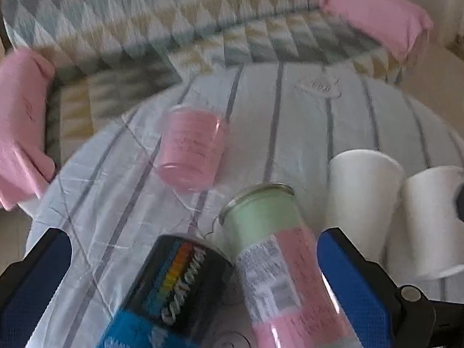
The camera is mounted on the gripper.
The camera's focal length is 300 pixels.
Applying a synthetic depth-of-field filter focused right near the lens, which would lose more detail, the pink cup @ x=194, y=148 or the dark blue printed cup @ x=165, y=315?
The pink cup.

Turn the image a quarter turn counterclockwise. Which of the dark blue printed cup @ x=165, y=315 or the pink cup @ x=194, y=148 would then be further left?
The pink cup.

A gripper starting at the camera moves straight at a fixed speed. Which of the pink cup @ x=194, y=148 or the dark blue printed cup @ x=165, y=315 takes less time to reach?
The dark blue printed cup.

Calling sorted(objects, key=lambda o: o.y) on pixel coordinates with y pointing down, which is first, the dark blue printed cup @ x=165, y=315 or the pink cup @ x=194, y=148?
The pink cup.

